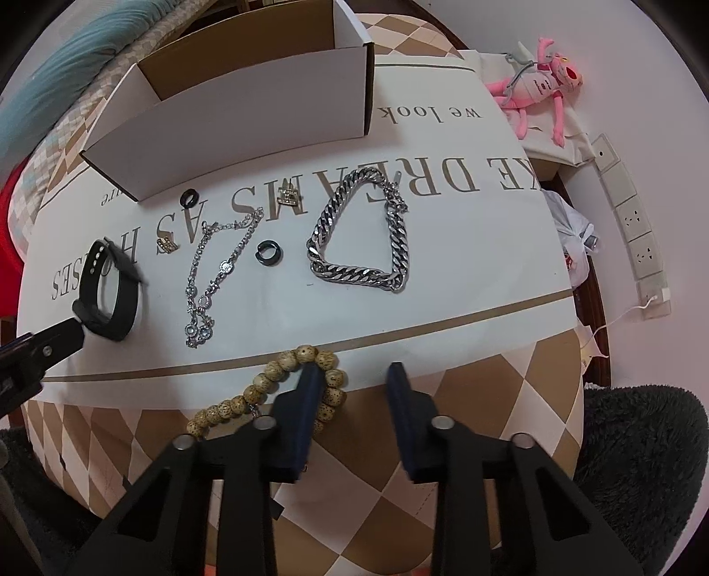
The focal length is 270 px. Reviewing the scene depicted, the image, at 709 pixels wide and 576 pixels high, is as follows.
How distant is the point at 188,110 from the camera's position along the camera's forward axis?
100 millimetres

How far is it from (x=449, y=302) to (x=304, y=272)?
76 mm

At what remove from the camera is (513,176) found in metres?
0.15

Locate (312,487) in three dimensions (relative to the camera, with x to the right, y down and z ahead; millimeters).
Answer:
(-21, 96, 117)

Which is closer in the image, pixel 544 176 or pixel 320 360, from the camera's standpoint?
pixel 320 360

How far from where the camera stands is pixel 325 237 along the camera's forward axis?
14.0 centimetres

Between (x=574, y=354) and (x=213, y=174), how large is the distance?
0.26 metres

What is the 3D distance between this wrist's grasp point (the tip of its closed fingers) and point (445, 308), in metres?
0.06

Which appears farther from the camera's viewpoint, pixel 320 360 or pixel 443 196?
pixel 443 196

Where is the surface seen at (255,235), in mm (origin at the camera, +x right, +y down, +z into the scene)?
(-54, -36, 143)

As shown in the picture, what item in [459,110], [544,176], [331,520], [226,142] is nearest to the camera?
[331,520]

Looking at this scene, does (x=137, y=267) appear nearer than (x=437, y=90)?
Yes

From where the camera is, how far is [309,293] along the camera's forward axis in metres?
0.14

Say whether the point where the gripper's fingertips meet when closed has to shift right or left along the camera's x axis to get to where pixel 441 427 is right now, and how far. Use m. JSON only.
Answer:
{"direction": "right", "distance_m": 0.026}

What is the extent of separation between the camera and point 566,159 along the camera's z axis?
1.488 ft

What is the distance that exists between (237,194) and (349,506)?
7.49 inches

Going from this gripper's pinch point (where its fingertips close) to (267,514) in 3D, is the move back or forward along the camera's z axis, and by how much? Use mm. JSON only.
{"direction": "back", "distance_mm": 82}

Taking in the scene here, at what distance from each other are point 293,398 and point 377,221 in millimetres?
100

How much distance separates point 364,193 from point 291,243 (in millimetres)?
50

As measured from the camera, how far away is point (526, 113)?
48.4cm

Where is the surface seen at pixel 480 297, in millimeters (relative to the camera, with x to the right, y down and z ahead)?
(68, -2, 135)

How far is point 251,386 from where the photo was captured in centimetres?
12.5

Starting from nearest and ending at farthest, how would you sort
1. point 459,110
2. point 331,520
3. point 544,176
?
point 331,520, point 459,110, point 544,176

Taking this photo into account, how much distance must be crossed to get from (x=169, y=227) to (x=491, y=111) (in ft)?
0.85

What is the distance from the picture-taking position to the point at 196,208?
14.7 cm

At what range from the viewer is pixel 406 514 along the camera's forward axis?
4.46 inches

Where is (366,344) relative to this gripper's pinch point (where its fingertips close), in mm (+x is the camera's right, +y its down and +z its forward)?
(5, -16, 2)
